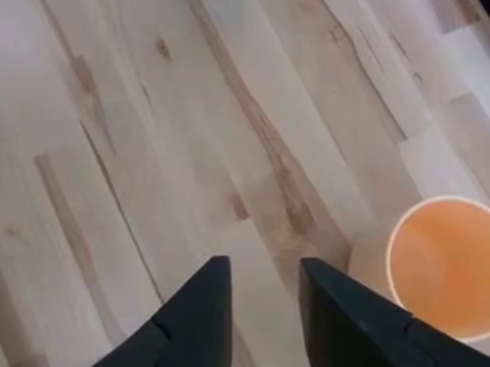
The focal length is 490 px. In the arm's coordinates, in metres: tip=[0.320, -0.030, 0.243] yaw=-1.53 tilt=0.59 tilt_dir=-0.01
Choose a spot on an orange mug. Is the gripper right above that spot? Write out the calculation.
Orange mug: pixel (456, 269)
Going straight down, the gripper lands at: (232, 300)
Error right in the picture ≈ 0.158 m
Error up in the picture ≈ 0.022 m
Picture right, in the arm's axes = (cos(yaw), sin(yaw)) = (cos(-1.53), sin(-1.53)) = (0.041, -0.999)
Picture up, in the arm's axes = (-sin(yaw), cos(yaw)) = (0.999, 0.041)
Move = error right × picture right + error up × picture up = 0.158 × (0.041, -0.999) + 0.022 × (0.999, 0.041) = (0.028, -0.157) m
Target = tip + move = (0.320, -0.030) + (0.028, -0.157) = (0.348, -0.187) m
Distance to move = √(0.028² + (-0.157)²) = 0.159 m
Lined up (within 0.02 m)? 0.159 ≥ 0.02, so no
